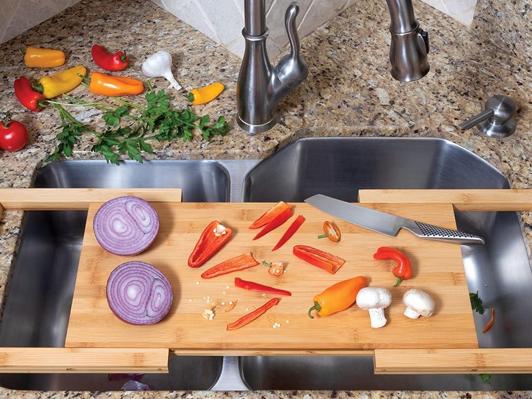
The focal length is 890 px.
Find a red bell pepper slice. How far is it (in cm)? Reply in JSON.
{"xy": [231, 266], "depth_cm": 115.8}
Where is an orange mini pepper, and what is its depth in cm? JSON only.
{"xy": [338, 297], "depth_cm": 111.0}
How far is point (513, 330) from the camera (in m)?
1.261
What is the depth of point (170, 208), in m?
1.232
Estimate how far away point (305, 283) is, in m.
1.149
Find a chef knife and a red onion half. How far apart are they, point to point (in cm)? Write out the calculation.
Chef knife: pixel (388, 221), depth ≈ 121.1 cm
Red onion half: pixel (139, 293), depth ≈ 110.9 cm
Gap across the image ≈ 33.7 cm
Depth gap = 121.1 - 110.9 = 10.2 cm
Distance = sqrt(gap across the image^2 + depth gap^2) = sqrt(33.7^2 + 10.2^2) = 35.2 cm
